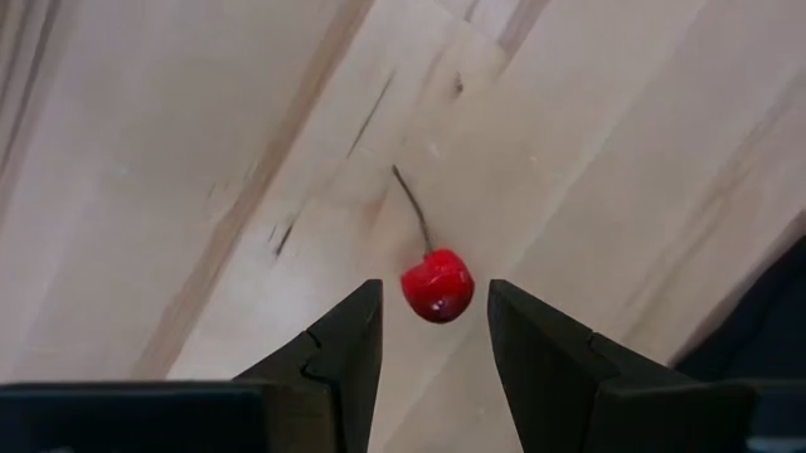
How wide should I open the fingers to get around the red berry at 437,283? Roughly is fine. Around 2 centimetres.
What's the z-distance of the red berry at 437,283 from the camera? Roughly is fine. Around 12 centimetres.
